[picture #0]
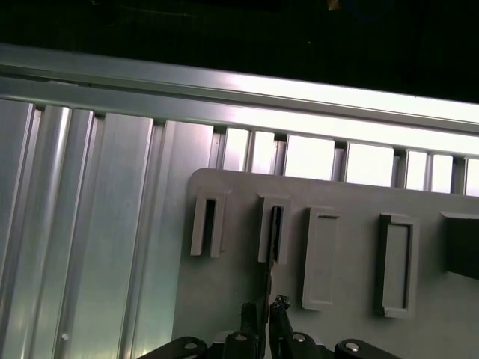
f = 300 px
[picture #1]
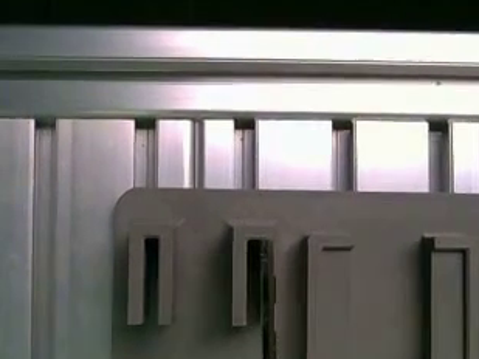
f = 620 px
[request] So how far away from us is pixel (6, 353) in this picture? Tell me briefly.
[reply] Pixel (6, 353) appears at a camera distance of 23.3 centimeters.
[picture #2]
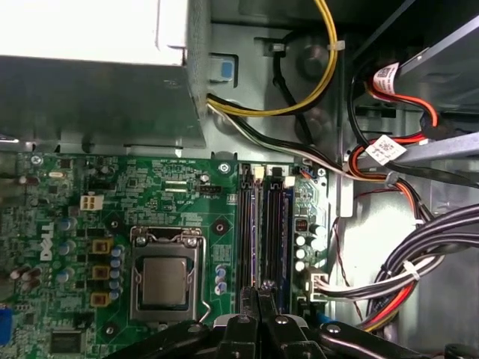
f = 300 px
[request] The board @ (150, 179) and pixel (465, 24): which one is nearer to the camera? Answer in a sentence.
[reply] Of the board @ (150, 179) and pixel (465, 24), the one in front from the camera's view is pixel (465, 24).
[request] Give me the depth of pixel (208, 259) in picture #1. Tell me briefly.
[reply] Pixel (208, 259) in picture #1 is at a depth of 23.5 centimeters.
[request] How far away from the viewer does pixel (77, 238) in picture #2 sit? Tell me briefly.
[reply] The camera depth at pixel (77, 238) in picture #2 is 20.9 centimeters.
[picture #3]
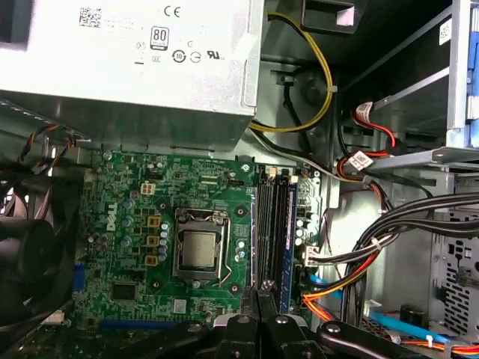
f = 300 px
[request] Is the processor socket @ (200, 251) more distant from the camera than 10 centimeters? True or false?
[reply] True.
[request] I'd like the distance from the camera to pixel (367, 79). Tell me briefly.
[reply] The depth of pixel (367, 79) is 26.2 centimeters.
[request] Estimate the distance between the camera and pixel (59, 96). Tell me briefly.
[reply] Along the camera's viewing axis, pixel (59, 96) is 14.3 centimeters out.
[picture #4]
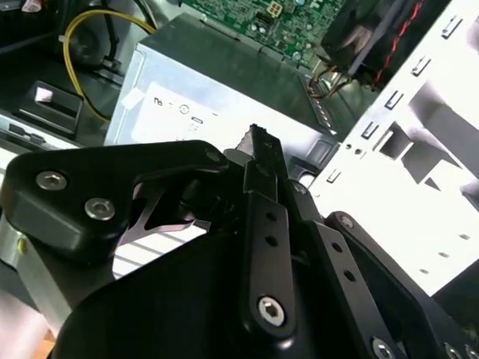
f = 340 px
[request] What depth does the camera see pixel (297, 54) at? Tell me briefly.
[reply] The camera depth at pixel (297, 54) is 32.6 centimeters.
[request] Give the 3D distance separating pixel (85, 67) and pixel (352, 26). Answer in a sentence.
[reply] Measured in 3D, the distance from pixel (85, 67) to pixel (352, 26) is 26.9 centimeters.
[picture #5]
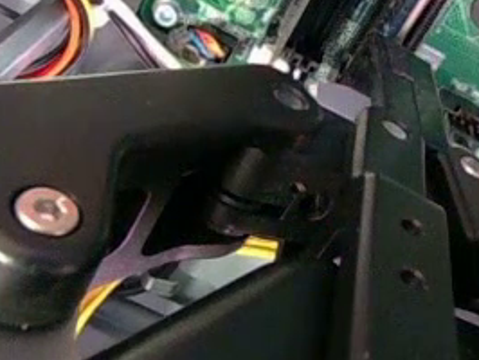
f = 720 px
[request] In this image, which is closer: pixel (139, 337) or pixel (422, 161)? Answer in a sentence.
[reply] When pixel (139, 337) and pixel (422, 161) are compared by distance to the camera, the closer is pixel (139, 337).
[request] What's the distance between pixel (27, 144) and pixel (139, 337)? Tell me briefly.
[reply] As the crow flies, pixel (27, 144) to pixel (139, 337) is 2.7 centimeters.
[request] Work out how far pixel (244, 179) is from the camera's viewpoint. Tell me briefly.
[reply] Along the camera's viewing axis, pixel (244, 179) is 11.2 centimeters out.
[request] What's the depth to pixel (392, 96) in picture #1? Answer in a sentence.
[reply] Looking through the camera, pixel (392, 96) in picture #1 is about 25.2 centimeters away.
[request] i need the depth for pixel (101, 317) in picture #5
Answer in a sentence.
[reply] Along the camera's viewing axis, pixel (101, 317) in picture #5 is 25.8 centimeters out.
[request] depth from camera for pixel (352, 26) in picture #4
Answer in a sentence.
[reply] Relative to the camera, pixel (352, 26) in picture #4 sits at a depth of 24.3 centimeters.
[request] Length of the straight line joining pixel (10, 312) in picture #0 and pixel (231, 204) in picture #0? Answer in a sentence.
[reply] The 3D distance between pixel (10, 312) in picture #0 and pixel (231, 204) in picture #0 comes to 15.2 centimeters.
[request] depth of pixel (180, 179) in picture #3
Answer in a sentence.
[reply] Pixel (180, 179) in picture #3 appears at a camera distance of 28.7 centimeters.
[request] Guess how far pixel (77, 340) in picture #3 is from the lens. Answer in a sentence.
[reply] Measured from the camera, pixel (77, 340) in picture #3 is 24.1 centimeters away.
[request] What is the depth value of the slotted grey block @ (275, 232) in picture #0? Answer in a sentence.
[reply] The slotted grey block @ (275, 232) in picture #0 is at a depth of 16.6 centimeters.
